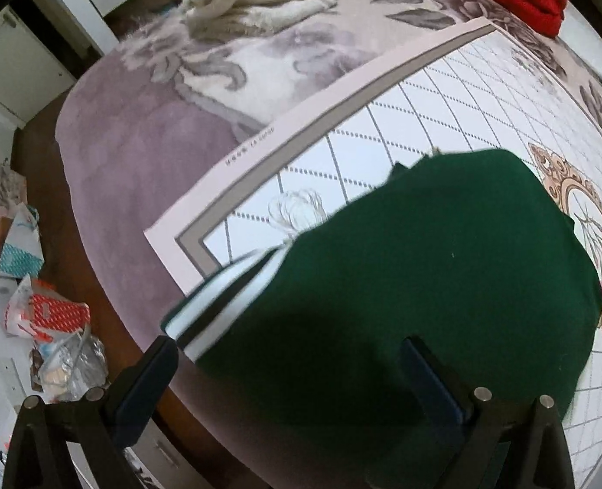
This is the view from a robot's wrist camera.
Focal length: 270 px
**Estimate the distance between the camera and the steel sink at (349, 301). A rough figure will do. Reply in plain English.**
No steel sink in view, so I can't say.

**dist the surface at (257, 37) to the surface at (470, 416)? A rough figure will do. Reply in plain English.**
The Euclidean distance from the surface at (257, 37) to the surface at (470, 416) measures 48 cm.

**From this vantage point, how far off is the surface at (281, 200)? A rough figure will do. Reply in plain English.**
The surface at (281, 200) appears at a camera distance of 24 cm.

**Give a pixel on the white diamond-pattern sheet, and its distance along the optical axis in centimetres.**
(373, 138), 25 cm

